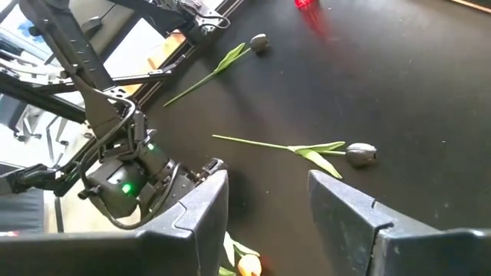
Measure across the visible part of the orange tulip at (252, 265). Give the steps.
Physical size ≈ 3.8 cm
Edge pixels: (238, 265), (261, 265)
Size in the image = 261 - 238 = 23 px
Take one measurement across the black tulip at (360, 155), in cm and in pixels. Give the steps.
Physical size ≈ 3.6 cm
Edge pixels: (360, 142), (360, 165)
Size in the image = 165 - 142 = 23 px
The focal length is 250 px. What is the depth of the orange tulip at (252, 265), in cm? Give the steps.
Depth = focal length · physical size / size in the image = 250 · 3.8 / 23 = 41.3 cm
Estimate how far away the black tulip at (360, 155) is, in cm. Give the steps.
Depth = focal length · physical size / size in the image = 250 · 3.6 / 23 = 39.1 cm
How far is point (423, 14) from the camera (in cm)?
45.0
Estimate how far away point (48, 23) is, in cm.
32.8
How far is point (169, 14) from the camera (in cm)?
58.2
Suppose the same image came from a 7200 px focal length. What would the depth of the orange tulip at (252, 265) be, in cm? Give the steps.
Depth = focal length · physical size / size in the image = 7200 · 3.8 / 23 = 1189.6 cm
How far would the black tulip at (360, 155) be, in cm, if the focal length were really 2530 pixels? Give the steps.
Depth = focal length · physical size / size in the image = 2530 · 3.6 / 23 = 396.0 cm
